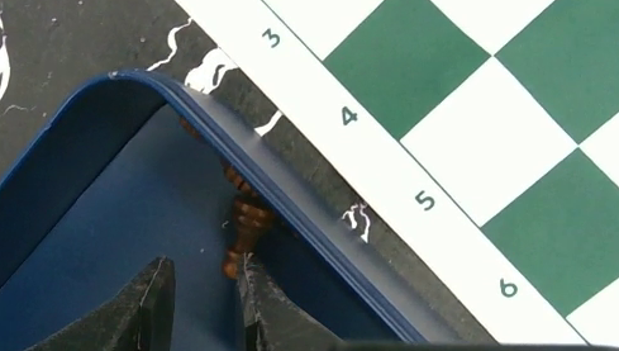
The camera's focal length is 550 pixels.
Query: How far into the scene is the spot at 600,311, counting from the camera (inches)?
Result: That's 7.0 in.
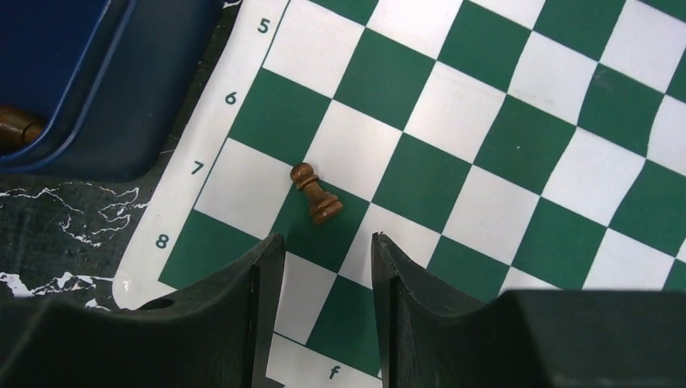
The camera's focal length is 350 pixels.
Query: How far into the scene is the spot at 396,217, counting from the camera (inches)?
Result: That's 6.5 in.
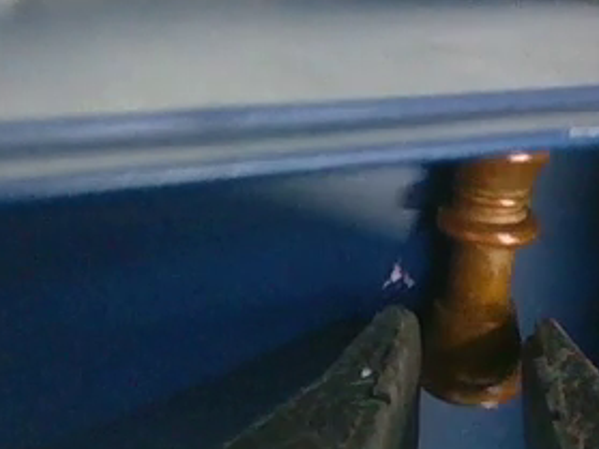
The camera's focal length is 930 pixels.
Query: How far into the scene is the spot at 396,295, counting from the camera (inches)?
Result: That's 6.1 in.
